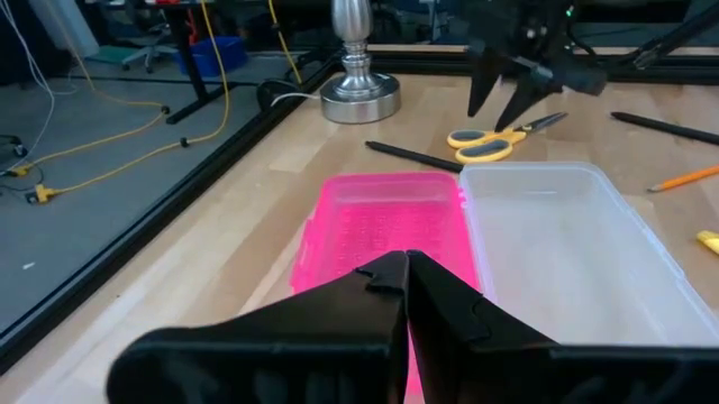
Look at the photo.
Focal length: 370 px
Who's closer to the camera, the spot at (466, 257) or the spot at (185, 51)?

spot at (466, 257)

For the spot at (85, 79) and the spot at (664, 99), whose distance to the camera is larger?

spot at (85, 79)

How far is the spot at (66, 80) from me, looking through this camera in meters?

3.965

Give me the range from the camera to the spot at (445, 80). Measure in meters.

0.655

What is the depth value of the spot at (537, 282) in meters?

0.298

Estimate the true distance between the spot at (466, 257) and the spot at (185, 51). Measure in meters.

3.276

